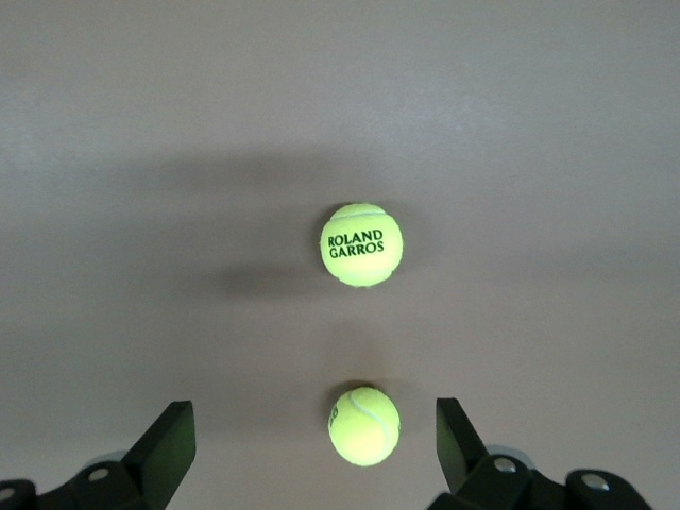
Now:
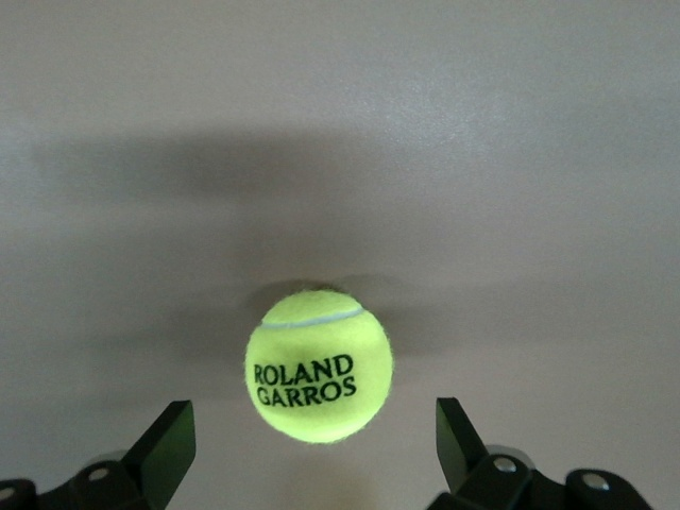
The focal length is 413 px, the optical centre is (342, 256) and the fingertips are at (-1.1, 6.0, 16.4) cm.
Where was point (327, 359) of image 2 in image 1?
[369, 231]
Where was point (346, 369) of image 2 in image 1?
[379, 237]
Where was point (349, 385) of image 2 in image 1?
[380, 245]
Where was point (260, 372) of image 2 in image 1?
[332, 240]
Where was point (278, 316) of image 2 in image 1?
[342, 212]
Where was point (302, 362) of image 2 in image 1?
[356, 232]
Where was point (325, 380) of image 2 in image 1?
[368, 241]
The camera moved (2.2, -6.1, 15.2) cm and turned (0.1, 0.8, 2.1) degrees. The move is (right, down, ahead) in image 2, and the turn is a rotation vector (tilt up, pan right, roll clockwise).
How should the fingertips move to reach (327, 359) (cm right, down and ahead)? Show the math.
Match in image 1: (369, 231)
Lens distortion: small
Corrected for the turn = (369, 231) rotated by (-0.1, -0.8, -2.1) degrees = (362, 231)
Disparity in y = 231 - 359 = -128 px
Pixels from centre = 231 - 256 = -25 px
Depth = (focal length · move down - pixels from centre · move ahead) / disparity = (413 · (-6.1) - (-25) · 15.2) / (-128) = (-2519.3 - (-380)) / (-128) = -2139.3 / (-128) = 16.7 cm
Right of the camera = (x - centre x) · depth / focal length = (327 - 342) · 16.7 / 413 = -0.6 cm
Down from the camera = (y - centre y) · depth / focal length = (359 - 256) · 16.7 / 413 = 4.2 cm
From the fingertips = (right, down, depth) - fingertips = (-0.6, 4.2, 16.7) - (-1.1, 6.0, 16.4) = (0.5, -1.8, 0.3) cm
If I closed now, would that point be between the fingertips? maybe
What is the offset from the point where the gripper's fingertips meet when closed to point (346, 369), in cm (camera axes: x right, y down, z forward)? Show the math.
Match in image 1: (379, 237)
Lens distortion: small
Corrected for the turn = (379, 237) rotated by (-0.1, -0.8, -2.1) degrees = (372, 237)
Disparity in y = 237 - 369 = -132 px
Pixels from centre = 237 - 256 = -19 px
Depth = (focal length · move down - pixels from centre · move ahead) / disparity = (413 · (-6.1) - (-19) · 15.2) / (-132) = (-2519.3 - (-288.8)) / (-132) = -2230.5 / (-132) = 16.9 cm
Right of the camera = (x - centre x) · depth / focal length = (346 - 342) · 16.9 / 413 = 0.2 cm
Down from the camera = (y - centre y) · depth / focal length = (369 - 256) · 16.9 / 413 = 4.6 cm
From the fingertips = (right, down, depth) - fingertips = (0.2, 4.6, 16.9) - (-1.1, 6.0, 16.4) = (1.3, -1.4, 0.5) cm
If I closed now, would that point be between the fingertips? maybe
